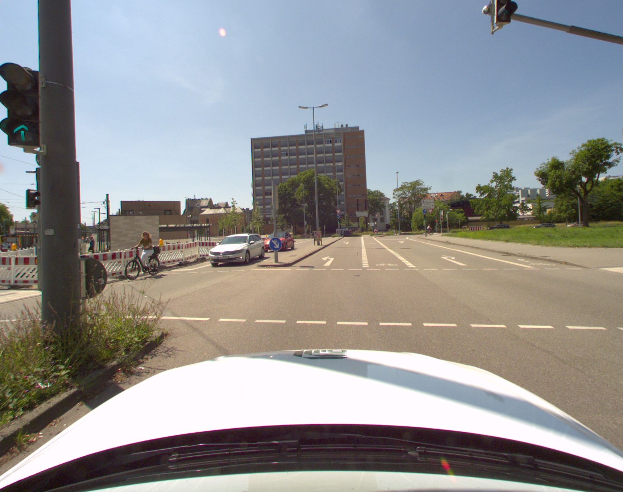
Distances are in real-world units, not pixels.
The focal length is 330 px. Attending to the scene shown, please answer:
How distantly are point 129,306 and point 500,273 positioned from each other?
10501mm

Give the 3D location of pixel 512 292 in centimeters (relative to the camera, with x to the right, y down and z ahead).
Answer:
(459, 105, 748)

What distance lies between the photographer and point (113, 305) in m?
4.52

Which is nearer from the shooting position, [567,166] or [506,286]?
[506,286]

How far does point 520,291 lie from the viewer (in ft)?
25.0

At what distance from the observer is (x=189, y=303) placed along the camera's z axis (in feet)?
23.5

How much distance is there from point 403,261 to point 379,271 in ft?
10.8

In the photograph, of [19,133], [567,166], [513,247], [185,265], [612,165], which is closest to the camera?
[19,133]

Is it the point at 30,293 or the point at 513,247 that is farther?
the point at 513,247

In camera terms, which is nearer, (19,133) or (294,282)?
(19,133)

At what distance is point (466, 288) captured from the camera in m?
8.20

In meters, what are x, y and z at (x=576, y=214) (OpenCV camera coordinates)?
(64.23, -7.59, 77.94)

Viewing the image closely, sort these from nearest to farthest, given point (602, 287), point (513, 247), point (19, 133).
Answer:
point (19, 133), point (602, 287), point (513, 247)

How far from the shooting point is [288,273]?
38.8 ft

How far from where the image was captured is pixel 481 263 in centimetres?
1342

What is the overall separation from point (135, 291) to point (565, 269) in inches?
550

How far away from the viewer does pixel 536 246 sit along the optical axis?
1944 centimetres

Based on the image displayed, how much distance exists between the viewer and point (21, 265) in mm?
11040

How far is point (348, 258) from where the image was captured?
1669cm

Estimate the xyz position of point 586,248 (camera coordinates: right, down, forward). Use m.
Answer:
(14.27, 0.12, 16.83)

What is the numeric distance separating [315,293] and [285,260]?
744 cm

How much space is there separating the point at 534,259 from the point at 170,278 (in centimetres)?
1535

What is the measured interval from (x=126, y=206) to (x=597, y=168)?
6584 cm
